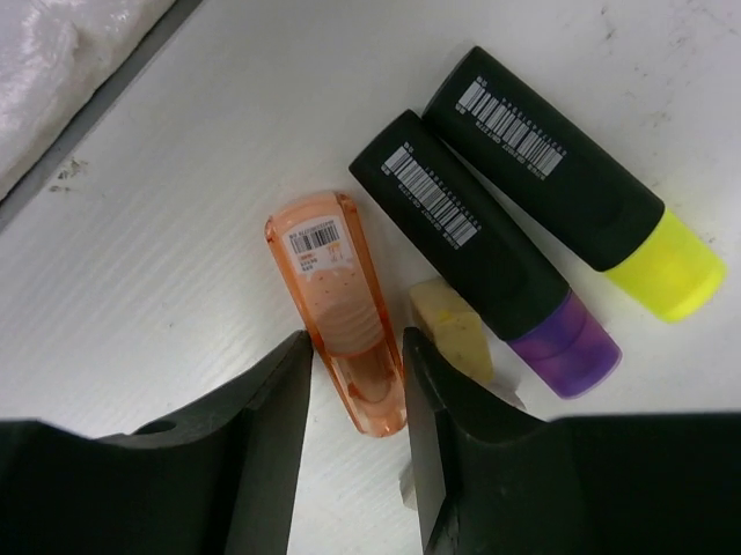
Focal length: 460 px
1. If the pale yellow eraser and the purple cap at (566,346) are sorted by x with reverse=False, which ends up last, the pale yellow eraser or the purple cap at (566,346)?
The purple cap
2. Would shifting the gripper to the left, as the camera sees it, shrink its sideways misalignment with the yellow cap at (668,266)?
No
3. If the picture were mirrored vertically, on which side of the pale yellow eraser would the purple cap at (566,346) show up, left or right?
Right
